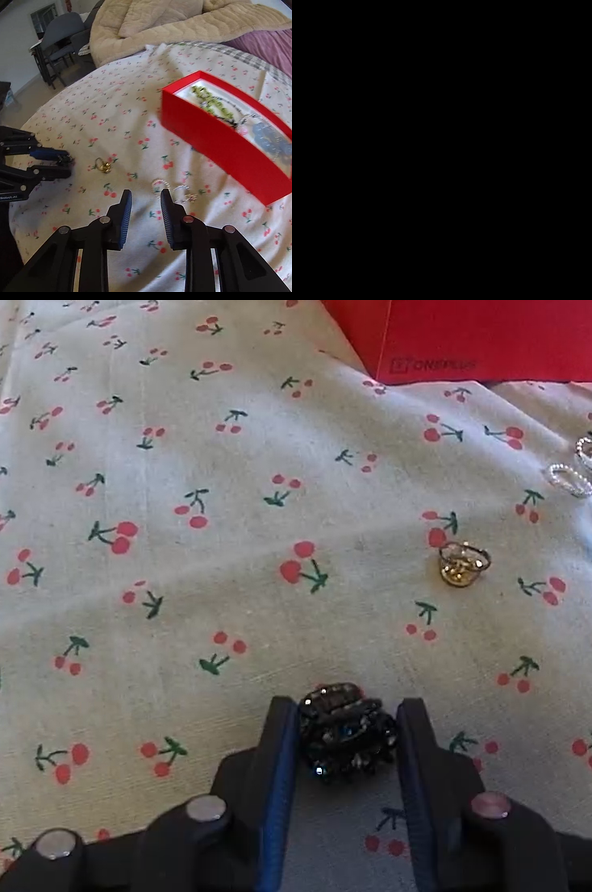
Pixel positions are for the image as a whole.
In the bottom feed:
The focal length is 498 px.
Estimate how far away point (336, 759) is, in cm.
11.3
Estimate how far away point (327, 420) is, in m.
0.181
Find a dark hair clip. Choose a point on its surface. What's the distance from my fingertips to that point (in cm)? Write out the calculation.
Where the fingertips would meet: pixel (343, 720), depth ≈ 13.1 cm
Dark hair clip: pixel (346, 736), depth ≈ 11.2 cm
Ahead = object depth - fingertip depth = 11.2 - 13.1 = -1.9 cm
Right of the fingertips ≈ 0.1 cm
Down from the fingertips ≈ -0.1 cm
Straight-line distance = √(ahead² + right² + down²) = √((-1.9)² + 0.1² + (-0.1)²) = 1.9 cm
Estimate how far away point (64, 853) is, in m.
0.062
